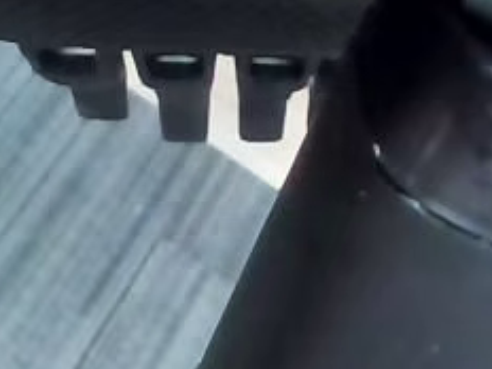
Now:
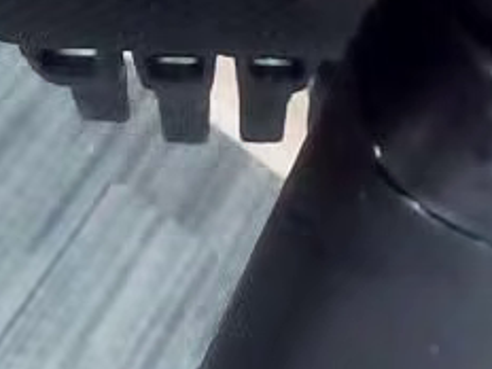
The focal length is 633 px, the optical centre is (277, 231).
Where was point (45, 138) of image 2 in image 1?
[95, 201]
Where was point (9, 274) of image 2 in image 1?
[64, 337]
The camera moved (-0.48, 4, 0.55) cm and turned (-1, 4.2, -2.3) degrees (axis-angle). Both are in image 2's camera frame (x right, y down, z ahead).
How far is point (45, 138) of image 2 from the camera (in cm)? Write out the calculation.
Same point in image 1: (95, 201)
Lens distortion: small
With the camera's turn undone = (95, 201) rotated by (1, -4.2, 2.3) degrees = (45, 181)
Parallax in y = 181 - 138 = 43 px
Pixels from centre = 181 - 231 = -50 px
Depth = (focal length * move down - pixels from centre * move ahead) / parallax = (633 * 4 - (-50) * 0.55) / 43 = (2532 - (-27.5)) / 43 = 2559.5 / 43 = 59.5 cm
